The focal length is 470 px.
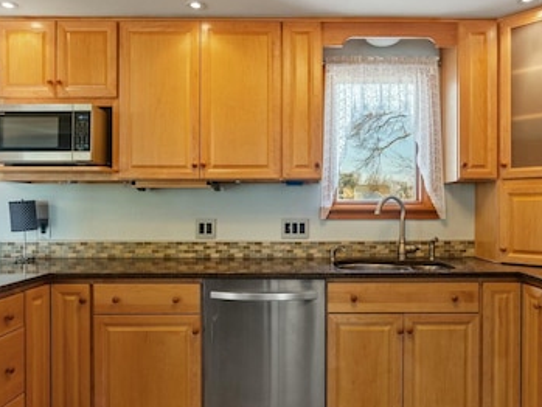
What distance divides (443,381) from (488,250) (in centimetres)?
83

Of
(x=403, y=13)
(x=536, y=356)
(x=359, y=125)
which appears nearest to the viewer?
(x=536, y=356)

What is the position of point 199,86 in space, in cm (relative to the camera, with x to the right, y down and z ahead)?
(-39, -65, 267)

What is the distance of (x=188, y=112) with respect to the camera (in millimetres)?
2665

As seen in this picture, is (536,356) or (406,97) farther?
(406,97)

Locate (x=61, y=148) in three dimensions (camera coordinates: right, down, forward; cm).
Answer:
(-110, -29, 259)

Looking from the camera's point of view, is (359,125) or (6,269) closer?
(6,269)

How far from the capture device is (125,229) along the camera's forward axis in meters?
3.04

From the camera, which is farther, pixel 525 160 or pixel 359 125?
pixel 359 125

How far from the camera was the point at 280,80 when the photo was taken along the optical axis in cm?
265

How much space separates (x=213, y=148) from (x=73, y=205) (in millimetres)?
1056

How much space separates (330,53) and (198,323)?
183cm

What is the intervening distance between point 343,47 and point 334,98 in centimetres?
33

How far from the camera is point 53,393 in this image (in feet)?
7.93

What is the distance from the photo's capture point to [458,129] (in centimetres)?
260

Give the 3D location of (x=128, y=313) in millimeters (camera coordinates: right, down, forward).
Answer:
(-713, 554, 2415)

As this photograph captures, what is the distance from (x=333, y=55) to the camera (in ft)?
9.76

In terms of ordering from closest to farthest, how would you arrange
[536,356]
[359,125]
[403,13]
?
[536,356], [403,13], [359,125]

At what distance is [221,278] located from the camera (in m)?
2.39

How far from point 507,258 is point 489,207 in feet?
1.03

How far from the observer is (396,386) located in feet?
7.61

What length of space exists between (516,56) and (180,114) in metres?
1.88

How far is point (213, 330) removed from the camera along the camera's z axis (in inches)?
93.9
